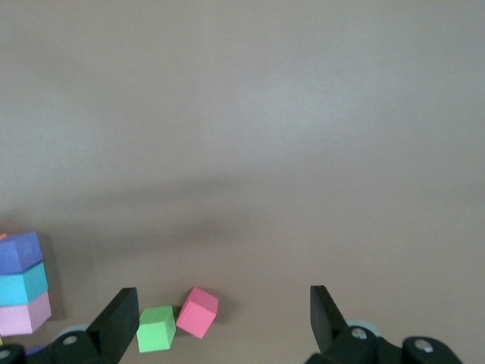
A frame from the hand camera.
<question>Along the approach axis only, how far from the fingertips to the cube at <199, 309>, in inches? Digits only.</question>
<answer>14.9</answer>
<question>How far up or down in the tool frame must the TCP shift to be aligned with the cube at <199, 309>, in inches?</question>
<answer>down by 9.0</answer>
